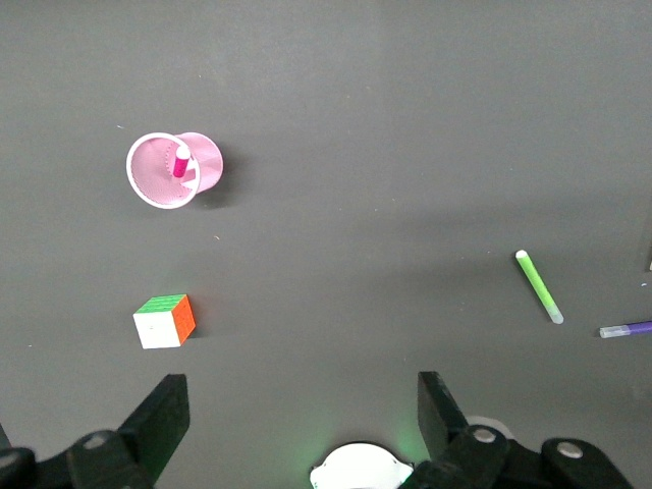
what's the real distance pixel (402,307) to pixel (103,327)
No need to be exact.
Answer: 0.50 metres
what's the real distance pixel (502,58) to pixel (25,43)
No need to be exact.
Answer: 0.63 metres
what's the real distance pixel (126,20) to pixel (463,33)
No need to be exact.
Answer: 0.43 metres
How far does the camera sit from pixel (103,327)? No need to be exact.
Answer: 0.66 metres
Estimate the camera's range to pixel (502,58). No need to be exact.
Answer: 0.49 metres
